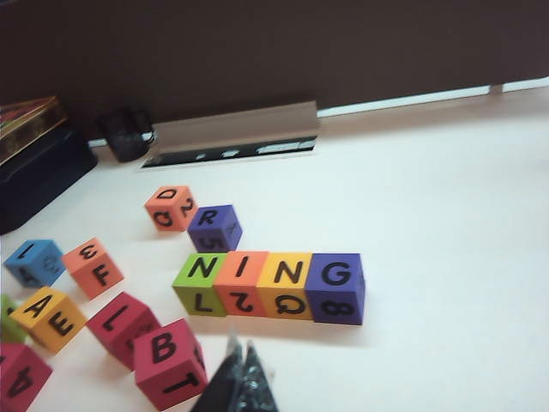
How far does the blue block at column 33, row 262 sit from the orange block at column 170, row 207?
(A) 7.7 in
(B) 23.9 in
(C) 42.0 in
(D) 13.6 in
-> A
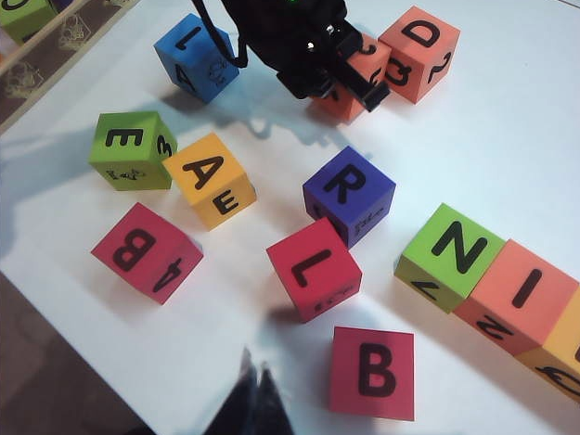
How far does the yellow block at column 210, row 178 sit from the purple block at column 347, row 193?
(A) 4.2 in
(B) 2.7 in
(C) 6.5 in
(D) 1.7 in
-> A
